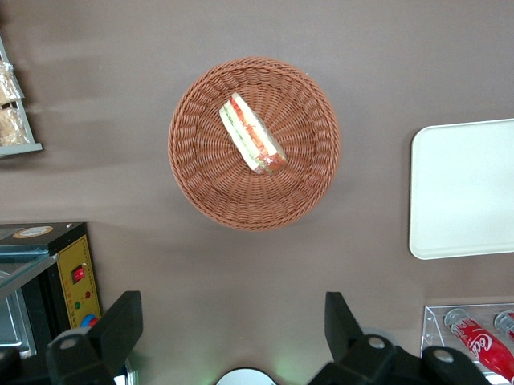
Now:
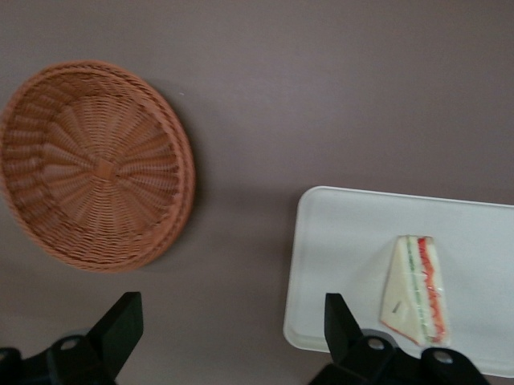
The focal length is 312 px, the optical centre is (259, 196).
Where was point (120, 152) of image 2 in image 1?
hidden
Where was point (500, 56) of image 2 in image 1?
out of view
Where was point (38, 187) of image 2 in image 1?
[197, 172]
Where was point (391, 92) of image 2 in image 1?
[474, 40]
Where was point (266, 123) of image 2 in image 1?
[377, 84]
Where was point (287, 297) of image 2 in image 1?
[409, 221]
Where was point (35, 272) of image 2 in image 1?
[195, 248]
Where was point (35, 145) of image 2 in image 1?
[191, 138]
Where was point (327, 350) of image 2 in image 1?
[445, 257]
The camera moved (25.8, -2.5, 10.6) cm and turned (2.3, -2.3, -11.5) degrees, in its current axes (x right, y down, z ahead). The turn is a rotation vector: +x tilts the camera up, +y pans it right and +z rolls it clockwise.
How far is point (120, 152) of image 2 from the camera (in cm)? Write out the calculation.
In image 1: hidden, so can't triangulate
Estimated depth ≈ 45.9 cm
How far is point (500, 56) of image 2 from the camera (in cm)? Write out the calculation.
In image 1: out of view, so can't triangulate
Estimated depth ≈ 40.0 cm
